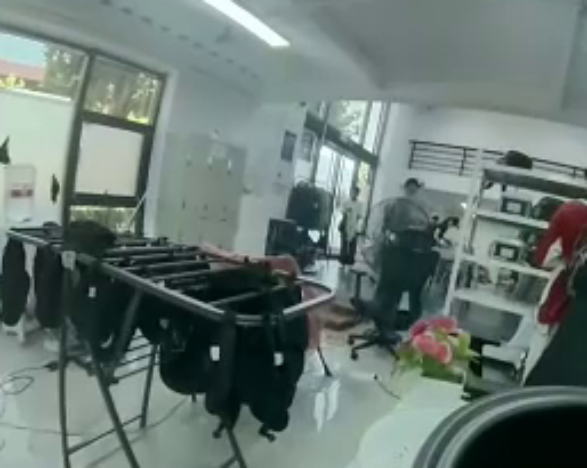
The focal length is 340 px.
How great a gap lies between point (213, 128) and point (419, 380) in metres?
4.324

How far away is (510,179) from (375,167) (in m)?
1.962

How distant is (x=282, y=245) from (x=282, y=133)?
58.34 inches

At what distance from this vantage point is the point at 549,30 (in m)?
2.072

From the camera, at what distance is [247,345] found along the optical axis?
0.730m

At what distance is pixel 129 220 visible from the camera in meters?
3.997

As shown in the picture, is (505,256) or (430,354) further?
(505,256)

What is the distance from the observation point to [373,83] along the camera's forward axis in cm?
376.3

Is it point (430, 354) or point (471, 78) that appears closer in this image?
point (430, 354)

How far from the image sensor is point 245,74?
4.525 m

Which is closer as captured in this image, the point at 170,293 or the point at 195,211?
the point at 170,293

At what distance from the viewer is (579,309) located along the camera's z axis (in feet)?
2.951

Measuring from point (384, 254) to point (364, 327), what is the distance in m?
1.053

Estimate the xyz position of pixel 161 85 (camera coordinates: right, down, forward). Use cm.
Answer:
(-149.1, -162.9, 404.6)

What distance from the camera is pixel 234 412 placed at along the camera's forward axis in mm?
715

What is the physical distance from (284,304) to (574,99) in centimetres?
357.7

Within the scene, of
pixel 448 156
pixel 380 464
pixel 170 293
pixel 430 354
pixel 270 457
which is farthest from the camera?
pixel 448 156

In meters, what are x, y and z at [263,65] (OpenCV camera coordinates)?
(-0.430, -1.974, 4.305)

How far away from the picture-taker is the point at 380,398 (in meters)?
1.996

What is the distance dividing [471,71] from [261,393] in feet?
11.554

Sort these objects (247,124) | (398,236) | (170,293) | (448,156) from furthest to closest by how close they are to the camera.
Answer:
(247,124) > (448,156) > (398,236) > (170,293)

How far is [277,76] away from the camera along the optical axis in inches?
177.58

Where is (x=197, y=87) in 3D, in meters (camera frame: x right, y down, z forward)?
(-1.123, -1.640, 4.191)
